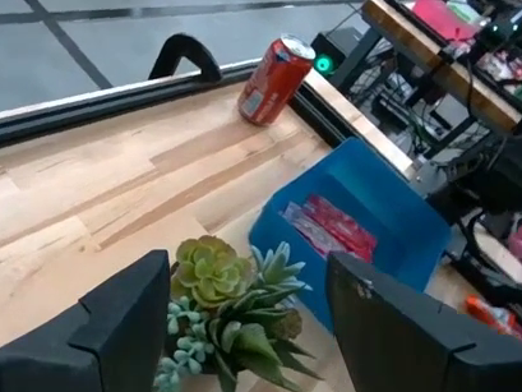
How far would my fingertips travel in a straight line to get to the small plant at x=232, y=316?
Options: 19.7 centimeters | 38.5 centimeters | 5.2 centimeters | 10.1 centimeters
=> 19.7 centimeters
quick one: wrist camera frame, up or down for the fingers to point at the succulent at x=213, y=275
Options: down | up
=> down
remaining fingertip advance to the succulent at x=213, y=275?
Options: 18.4 centimeters | 84.8 centimeters | 39.5 centimeters
=> 18.4 centimeters
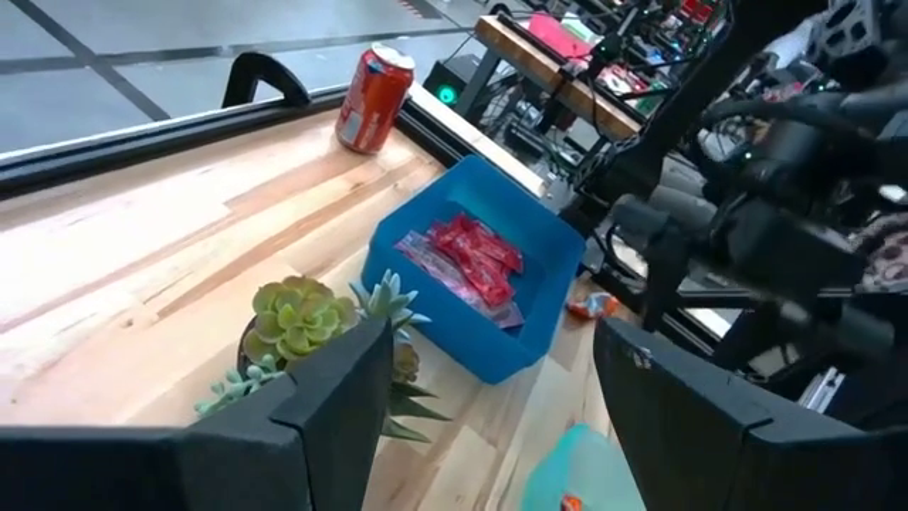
How far would my fingertips travel in a straight line to get to the plant at x=304, y=317?
Options: 9.3 centimeters | 45.1 centimeters | 20.5 centimeters
=> 20.5 centimeters
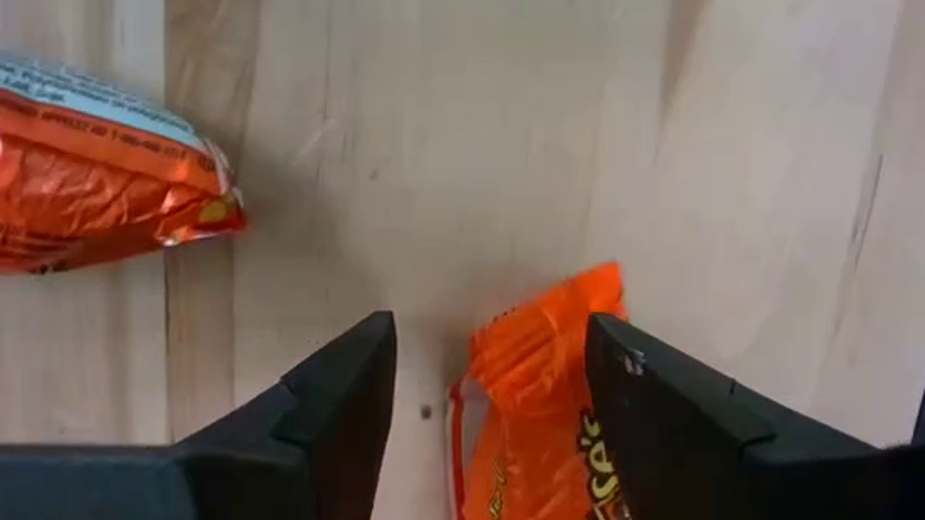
How far would my fingertips travel in a straight line to get to the orange-wrapped candy at x=66, y=176?
Options: 14.6 centimeters | 7.7 centimeters | 27.7 centimeters
=> 7.7 centimeters
